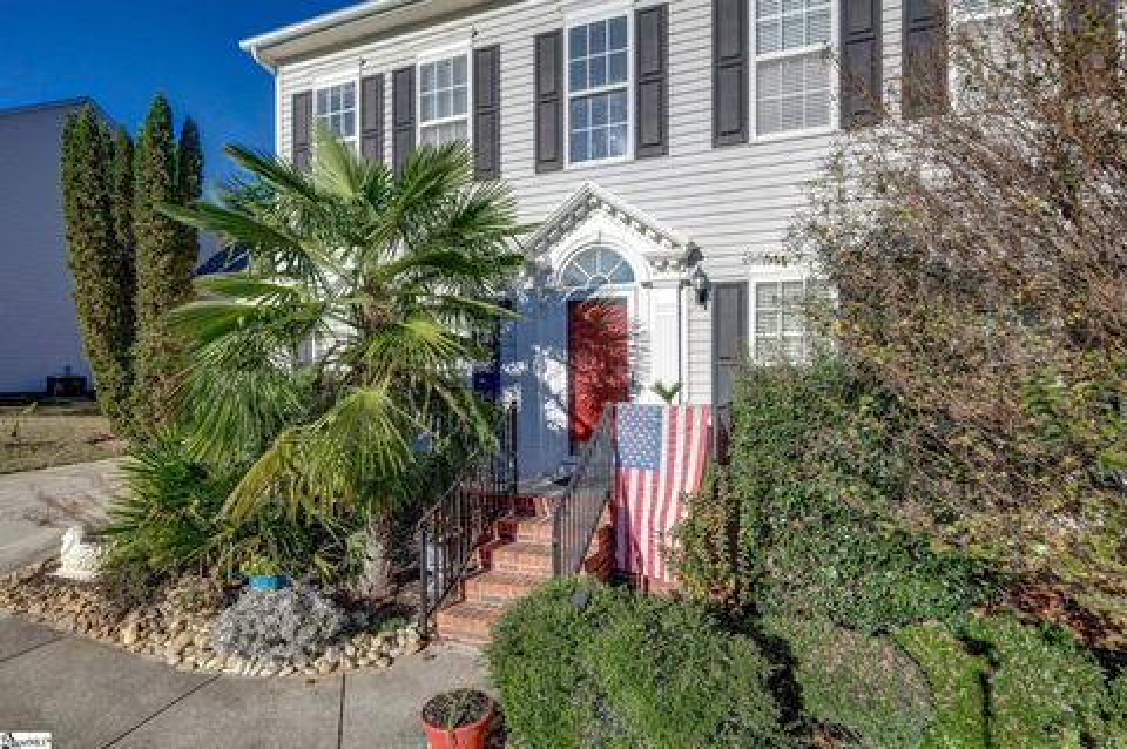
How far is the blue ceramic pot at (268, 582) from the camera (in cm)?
532.2
